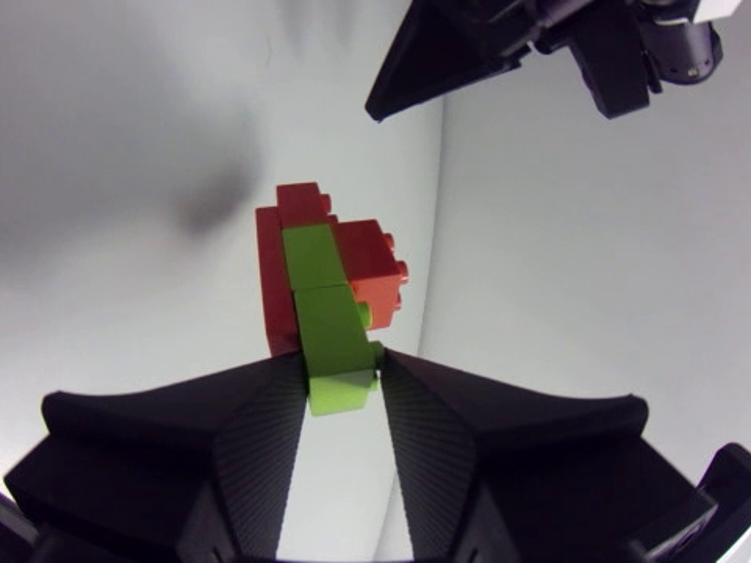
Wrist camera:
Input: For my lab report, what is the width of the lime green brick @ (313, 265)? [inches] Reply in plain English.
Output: The lime green brick @ (313, 265): about 0.8 inches.
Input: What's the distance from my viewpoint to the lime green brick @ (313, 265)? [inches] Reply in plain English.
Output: I'd say 5.0 inches.
